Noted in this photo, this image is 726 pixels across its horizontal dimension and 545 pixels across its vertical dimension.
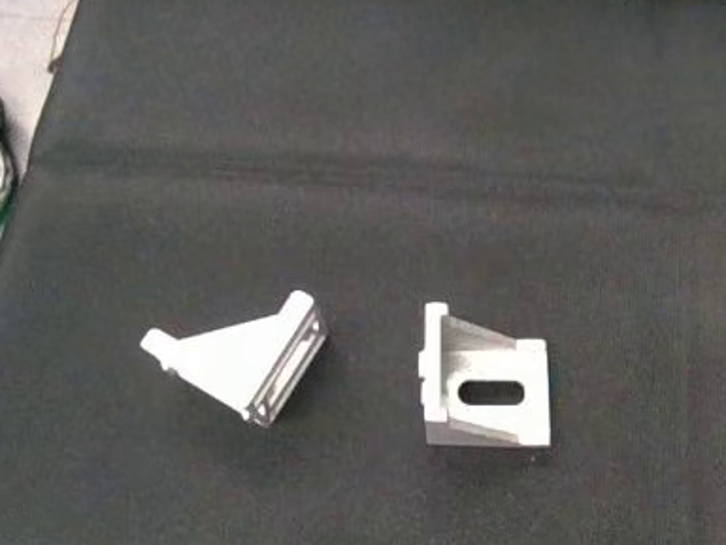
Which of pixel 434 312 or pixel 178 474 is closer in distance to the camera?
pixel 434 312

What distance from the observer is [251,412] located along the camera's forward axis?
22.5 centimetres

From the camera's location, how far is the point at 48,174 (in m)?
0.295

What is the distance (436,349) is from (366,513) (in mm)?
62

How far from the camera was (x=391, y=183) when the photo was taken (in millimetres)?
279

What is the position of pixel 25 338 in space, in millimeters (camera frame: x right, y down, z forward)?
(-123, 24, 269)

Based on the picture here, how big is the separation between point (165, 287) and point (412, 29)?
0.465 feet

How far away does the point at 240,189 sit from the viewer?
28.4 centimetres

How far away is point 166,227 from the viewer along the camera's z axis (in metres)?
0.281

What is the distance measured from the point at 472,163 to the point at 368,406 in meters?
0.099

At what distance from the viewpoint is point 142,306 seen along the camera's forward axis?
0.882ft

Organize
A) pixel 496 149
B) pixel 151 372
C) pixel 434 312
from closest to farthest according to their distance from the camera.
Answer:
1. pixel 434 312
2. pixel 151 372
3. pixel 496 149

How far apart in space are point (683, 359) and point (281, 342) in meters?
0.132

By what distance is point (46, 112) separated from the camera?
12.17 inches

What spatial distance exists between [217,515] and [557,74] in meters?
0.204

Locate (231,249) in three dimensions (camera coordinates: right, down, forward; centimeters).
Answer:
(-4.8, -0.8, 27.5)

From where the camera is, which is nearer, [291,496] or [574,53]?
[291,496]

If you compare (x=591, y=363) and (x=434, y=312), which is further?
(x=591, y=363)

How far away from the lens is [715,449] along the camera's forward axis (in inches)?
9.10

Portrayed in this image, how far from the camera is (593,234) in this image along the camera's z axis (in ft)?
0.866

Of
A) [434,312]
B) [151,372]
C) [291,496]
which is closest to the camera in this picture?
[434,312]

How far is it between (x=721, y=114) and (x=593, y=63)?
0.051 metres

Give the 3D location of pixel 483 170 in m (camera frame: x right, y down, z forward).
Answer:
(0.044, -0.037, 0.278)
